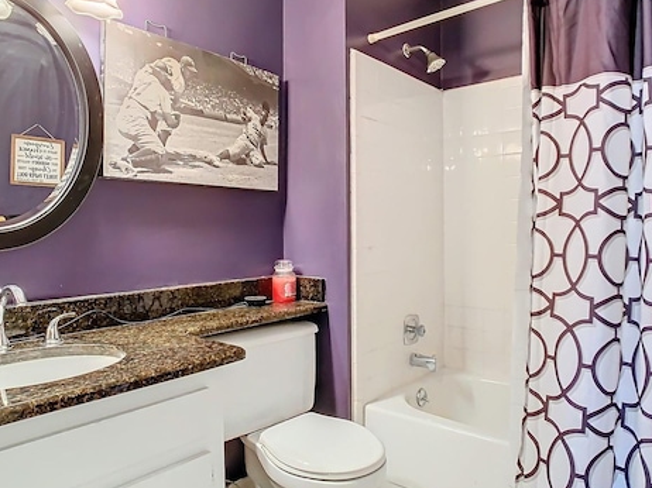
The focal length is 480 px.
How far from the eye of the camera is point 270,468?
1580 mm

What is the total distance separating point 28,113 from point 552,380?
6.04 ft

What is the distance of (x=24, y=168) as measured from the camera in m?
1.49

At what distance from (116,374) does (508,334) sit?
1908 millimetres

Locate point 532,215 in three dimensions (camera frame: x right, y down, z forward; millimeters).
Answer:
(714, -100, 1628)

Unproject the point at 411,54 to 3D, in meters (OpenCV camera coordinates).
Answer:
(0.42, -0.93, 2.33)

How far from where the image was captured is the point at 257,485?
1.86 m

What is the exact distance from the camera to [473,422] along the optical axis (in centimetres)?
242

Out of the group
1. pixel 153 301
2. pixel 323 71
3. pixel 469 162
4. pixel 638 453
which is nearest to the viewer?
pixel 638 453

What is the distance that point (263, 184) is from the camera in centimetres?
209

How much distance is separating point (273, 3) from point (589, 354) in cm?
194

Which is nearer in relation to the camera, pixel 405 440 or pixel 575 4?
pixel 575 4

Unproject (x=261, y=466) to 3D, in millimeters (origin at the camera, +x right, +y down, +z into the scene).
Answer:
(-221, 775, 1702)

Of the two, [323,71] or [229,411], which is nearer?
[229,411]

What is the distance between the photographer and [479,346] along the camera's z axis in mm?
2500

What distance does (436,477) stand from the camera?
74.5 inches

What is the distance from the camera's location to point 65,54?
1.55 m

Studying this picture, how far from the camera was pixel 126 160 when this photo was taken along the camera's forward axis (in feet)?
5.47

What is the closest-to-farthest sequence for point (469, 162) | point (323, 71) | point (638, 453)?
point (638, 453) < point (323, 71) < point (469, 162)

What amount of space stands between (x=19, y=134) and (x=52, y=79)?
0.21 metres

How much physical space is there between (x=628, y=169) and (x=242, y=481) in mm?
1867

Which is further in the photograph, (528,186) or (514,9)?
(514,9)

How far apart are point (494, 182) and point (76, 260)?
1905 mm
